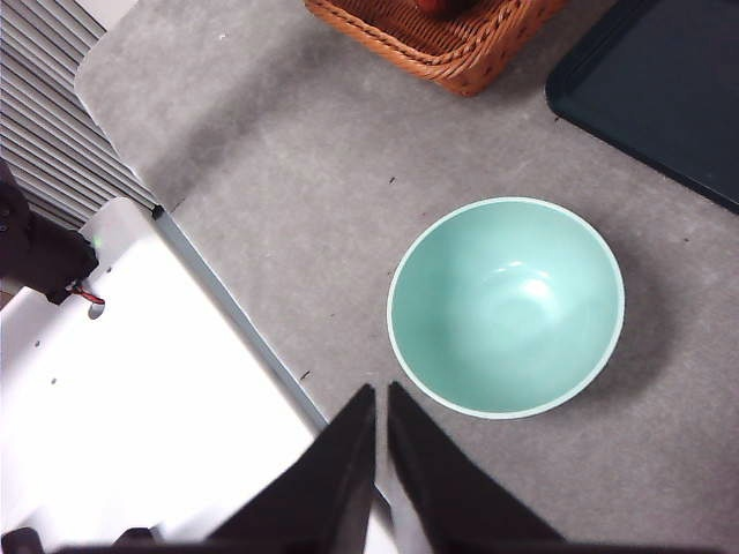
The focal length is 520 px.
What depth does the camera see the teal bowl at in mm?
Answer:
Roughly 324 mm.
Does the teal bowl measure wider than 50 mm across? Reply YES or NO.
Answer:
YES
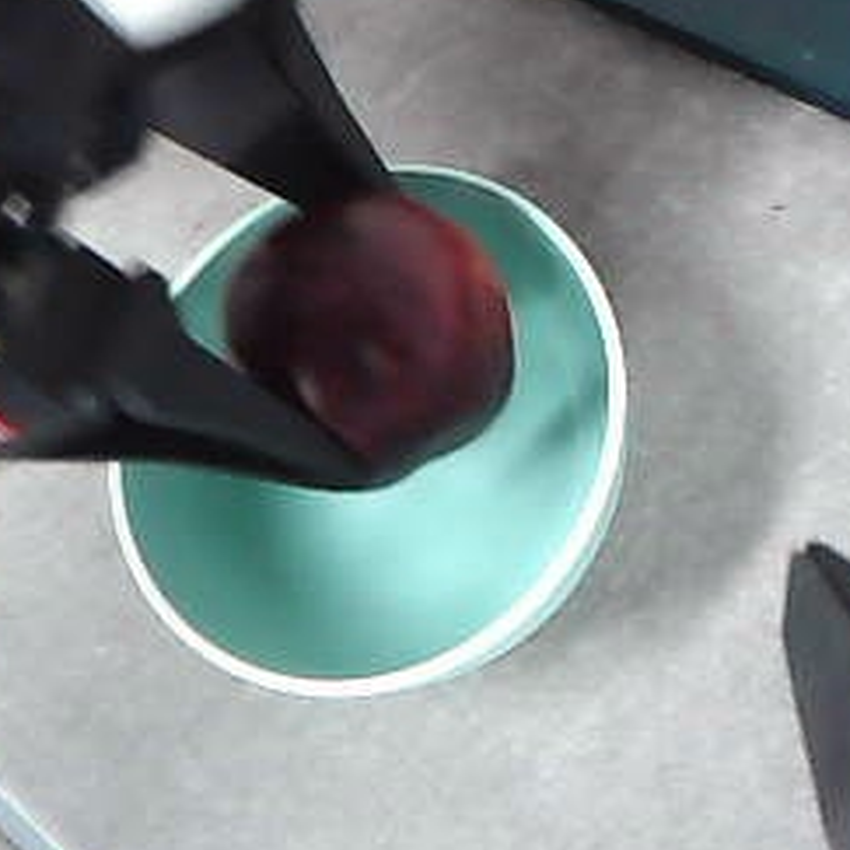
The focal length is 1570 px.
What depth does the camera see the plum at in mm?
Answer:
Roughly 277 mm.
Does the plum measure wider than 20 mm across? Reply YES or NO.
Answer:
YES
